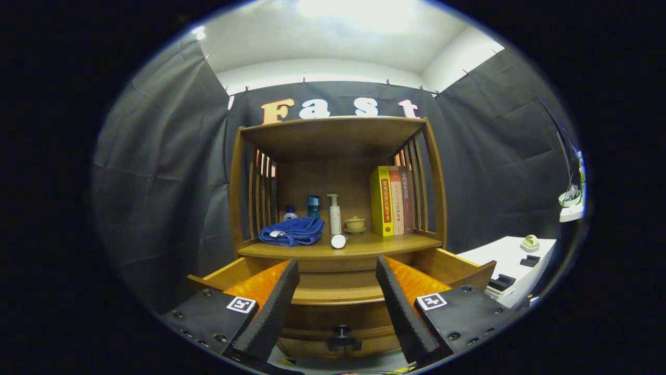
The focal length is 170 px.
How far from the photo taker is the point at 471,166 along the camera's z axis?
1.061 m

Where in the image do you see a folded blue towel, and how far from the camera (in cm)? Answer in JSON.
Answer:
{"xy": [292, 230], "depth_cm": 52.4}

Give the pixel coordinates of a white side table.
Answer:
(508, 260)

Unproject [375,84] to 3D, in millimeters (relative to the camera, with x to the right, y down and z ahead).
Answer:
(340, -1132, 1207)

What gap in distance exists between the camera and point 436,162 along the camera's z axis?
0.390m

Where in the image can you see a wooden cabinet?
(439, 192)

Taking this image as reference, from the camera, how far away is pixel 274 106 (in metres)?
1.108

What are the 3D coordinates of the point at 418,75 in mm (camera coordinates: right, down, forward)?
(962, -1615, 1363)

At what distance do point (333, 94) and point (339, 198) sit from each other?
1008mm

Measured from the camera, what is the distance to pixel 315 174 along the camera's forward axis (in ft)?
2.537

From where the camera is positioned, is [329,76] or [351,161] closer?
[351,161]

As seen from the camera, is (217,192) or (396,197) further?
(217,192)

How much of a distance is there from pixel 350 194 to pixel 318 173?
0.601 feet

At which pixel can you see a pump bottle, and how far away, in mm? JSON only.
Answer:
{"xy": [335, 214], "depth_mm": 695}

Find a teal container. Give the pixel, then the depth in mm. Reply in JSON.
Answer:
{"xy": [314, 207], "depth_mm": 732}

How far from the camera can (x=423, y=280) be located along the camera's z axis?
0.098 m

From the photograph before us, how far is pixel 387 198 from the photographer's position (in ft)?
1.900

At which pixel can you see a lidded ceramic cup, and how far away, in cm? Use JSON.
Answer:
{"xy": [355, 224], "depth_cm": 66.9}

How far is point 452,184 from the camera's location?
1063 millimetres

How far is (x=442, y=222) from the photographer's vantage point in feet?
1.245

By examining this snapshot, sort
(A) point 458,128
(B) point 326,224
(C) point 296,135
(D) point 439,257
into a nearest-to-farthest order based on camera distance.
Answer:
(D) point 439,257
(C) point 296,135
(B) point 326,224
(A) point 458,128

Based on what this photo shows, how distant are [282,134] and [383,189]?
401mm

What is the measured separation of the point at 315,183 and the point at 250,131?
406 millimetres
